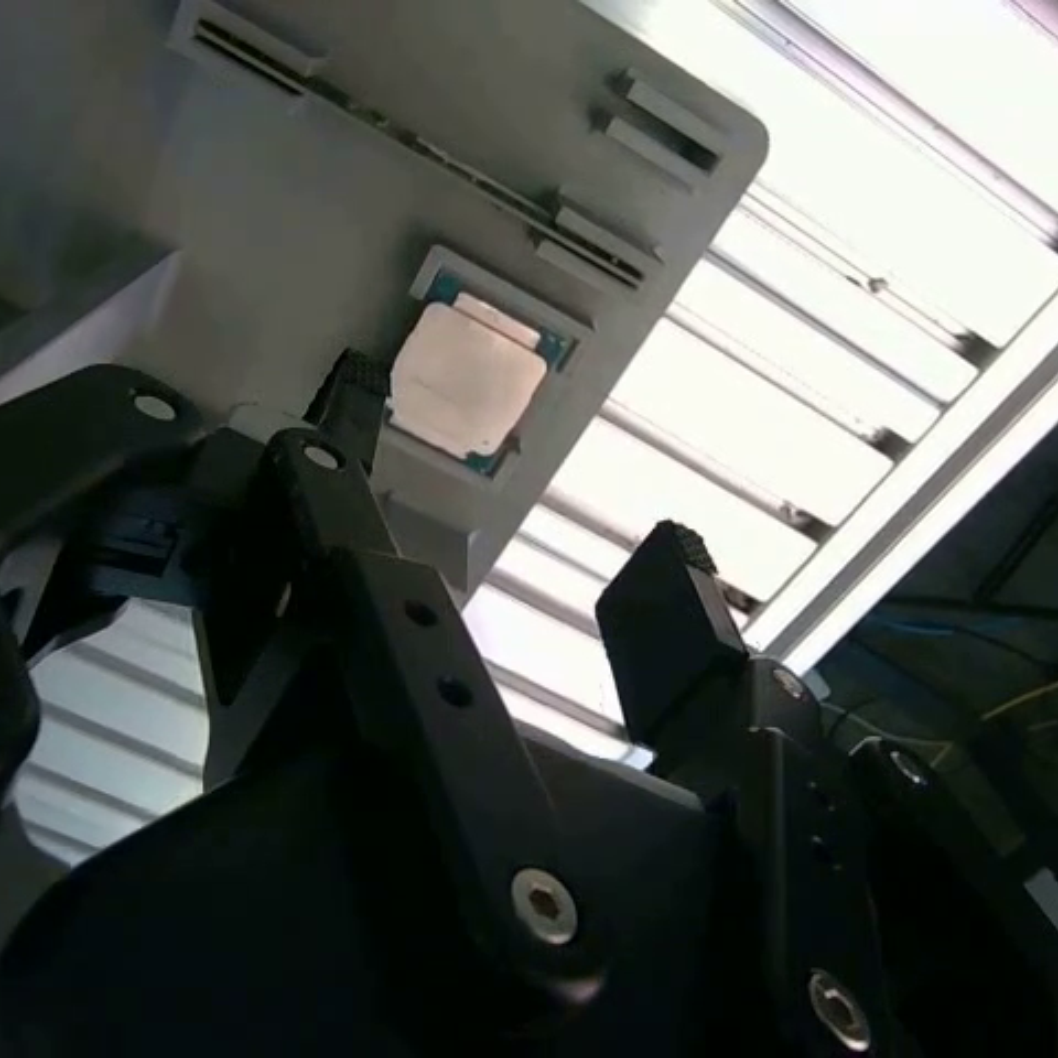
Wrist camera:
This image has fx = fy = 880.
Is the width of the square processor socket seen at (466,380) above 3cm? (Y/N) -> Y
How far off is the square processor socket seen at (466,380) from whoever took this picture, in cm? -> Approximately 27.3cm
